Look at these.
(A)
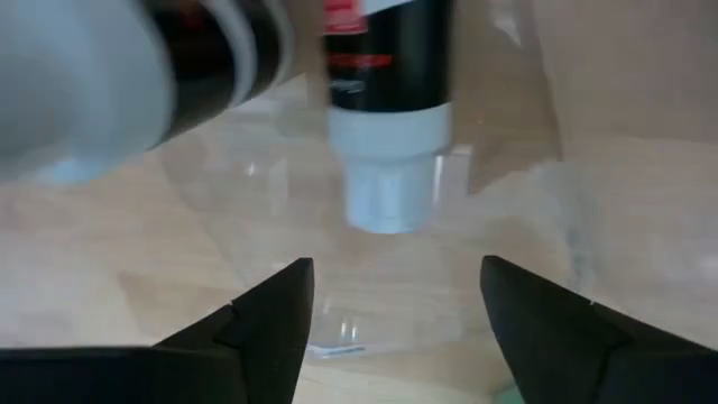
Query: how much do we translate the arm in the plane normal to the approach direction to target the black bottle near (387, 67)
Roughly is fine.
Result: Left by 5 millimeters, up by 57 millimeters
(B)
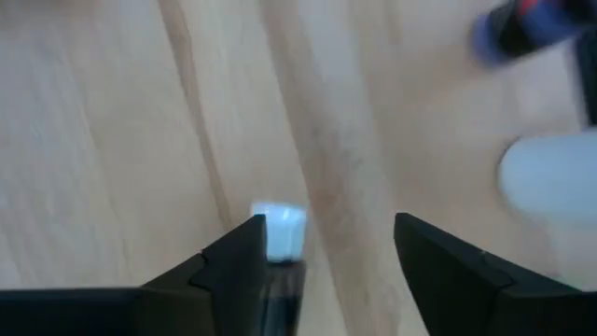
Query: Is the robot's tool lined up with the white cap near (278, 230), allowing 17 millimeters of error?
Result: No
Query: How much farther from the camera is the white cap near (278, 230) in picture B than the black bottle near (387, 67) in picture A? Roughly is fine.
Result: 77 millimeters
